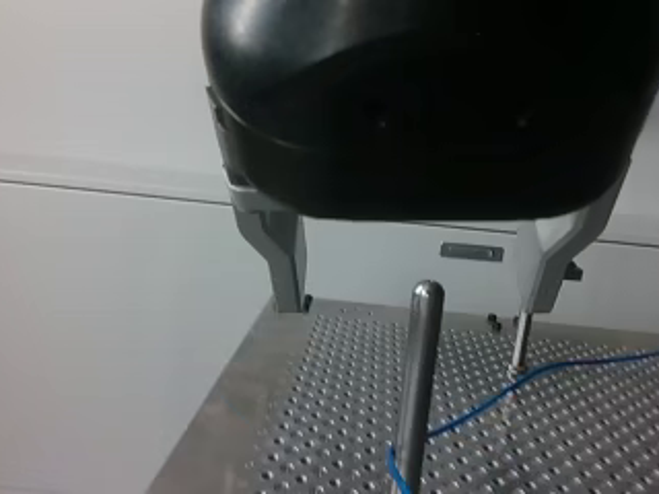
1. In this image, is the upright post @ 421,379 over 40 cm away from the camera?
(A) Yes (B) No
(B) No
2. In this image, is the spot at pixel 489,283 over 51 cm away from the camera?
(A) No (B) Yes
(B) Yes
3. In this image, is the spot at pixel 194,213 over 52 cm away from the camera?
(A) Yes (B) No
(A) Yes
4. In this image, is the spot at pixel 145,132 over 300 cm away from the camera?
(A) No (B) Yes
(A) No
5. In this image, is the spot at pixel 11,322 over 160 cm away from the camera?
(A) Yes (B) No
(B) No
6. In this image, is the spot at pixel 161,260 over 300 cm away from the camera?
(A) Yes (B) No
(B) No
